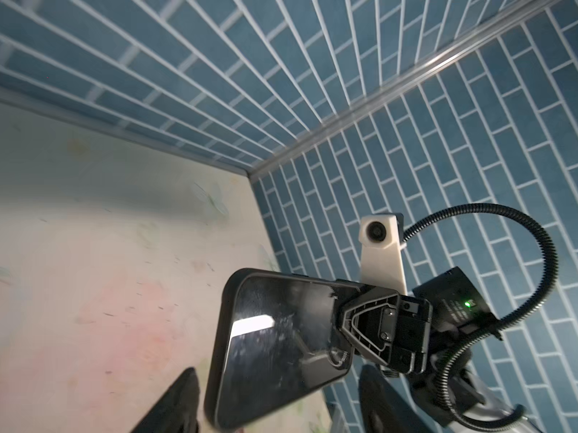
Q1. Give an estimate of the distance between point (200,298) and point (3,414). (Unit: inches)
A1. 9.7 inches

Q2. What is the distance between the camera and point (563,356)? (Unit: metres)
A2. 0.528 metres

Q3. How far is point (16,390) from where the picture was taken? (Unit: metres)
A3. 0.184 metres

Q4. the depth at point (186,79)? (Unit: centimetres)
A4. 39.1 centimetres

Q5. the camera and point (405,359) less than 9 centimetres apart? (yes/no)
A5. no

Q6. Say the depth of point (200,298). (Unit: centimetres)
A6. 40.6 centimetres

